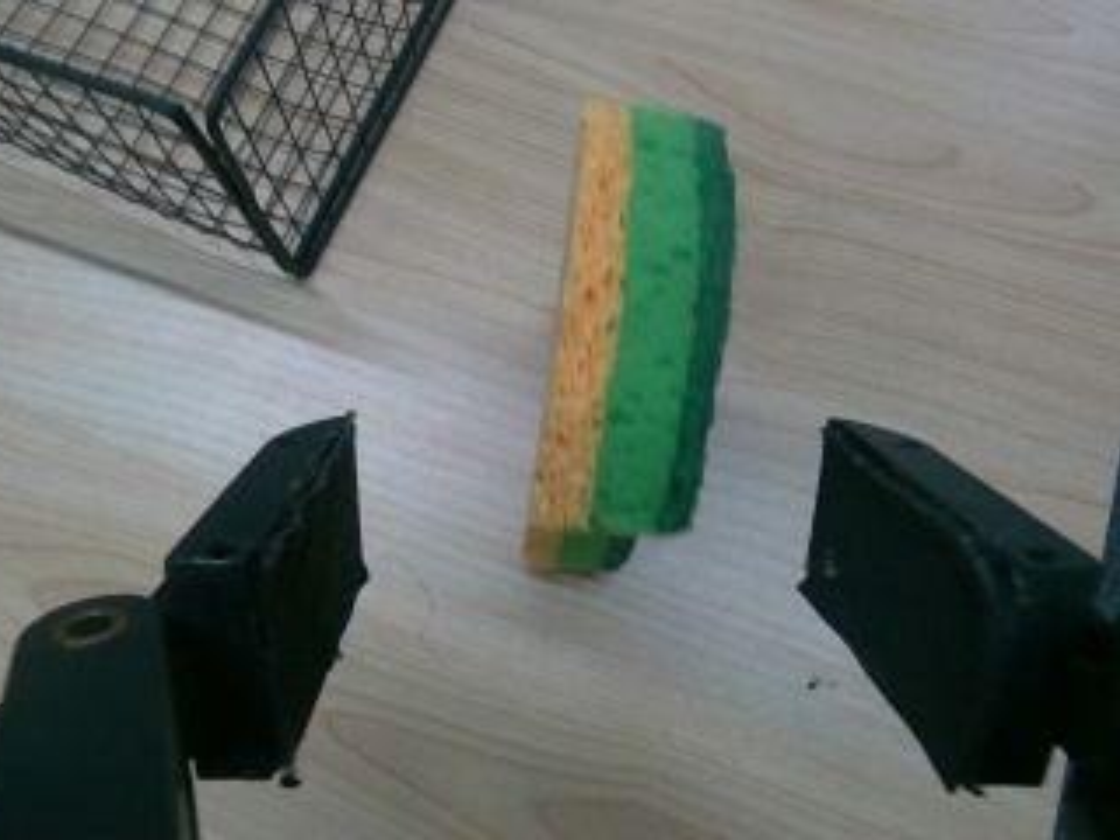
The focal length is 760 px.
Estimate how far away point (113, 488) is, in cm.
21.4
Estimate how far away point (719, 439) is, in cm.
21.4
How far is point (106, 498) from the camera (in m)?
0.214
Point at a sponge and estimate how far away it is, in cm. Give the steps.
Position in the image: (649, 278)
Edges: (558, 332), (718, 354)
Span in pixels = √((718 − 558)² + (354 − 332)²) = 162 px
Real span ≈ 2.5 cm
Depth = focal length × real span / span in pixels = 760 × 2.5 / 162 = 11.7 cm
